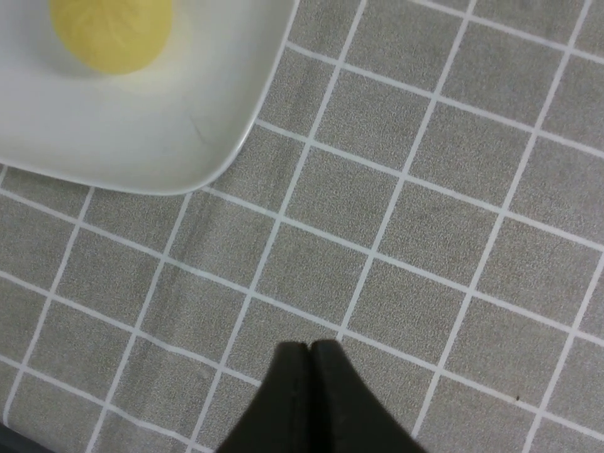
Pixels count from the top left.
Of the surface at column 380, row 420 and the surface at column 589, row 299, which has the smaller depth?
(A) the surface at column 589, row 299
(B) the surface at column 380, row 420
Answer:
B
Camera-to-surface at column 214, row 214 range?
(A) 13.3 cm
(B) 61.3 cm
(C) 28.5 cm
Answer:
C
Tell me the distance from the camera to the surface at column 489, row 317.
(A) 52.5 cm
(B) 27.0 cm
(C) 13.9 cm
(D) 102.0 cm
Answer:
B
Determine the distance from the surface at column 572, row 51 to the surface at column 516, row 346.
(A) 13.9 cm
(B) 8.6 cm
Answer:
A
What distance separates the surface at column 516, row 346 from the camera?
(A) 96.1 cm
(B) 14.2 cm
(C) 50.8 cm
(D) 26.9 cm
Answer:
D
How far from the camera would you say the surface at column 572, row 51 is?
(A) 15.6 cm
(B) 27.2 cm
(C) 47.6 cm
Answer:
B
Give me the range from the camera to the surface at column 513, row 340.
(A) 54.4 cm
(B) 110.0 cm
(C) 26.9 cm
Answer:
C
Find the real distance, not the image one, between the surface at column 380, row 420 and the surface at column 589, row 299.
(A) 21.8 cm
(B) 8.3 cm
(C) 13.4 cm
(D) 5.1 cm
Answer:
A
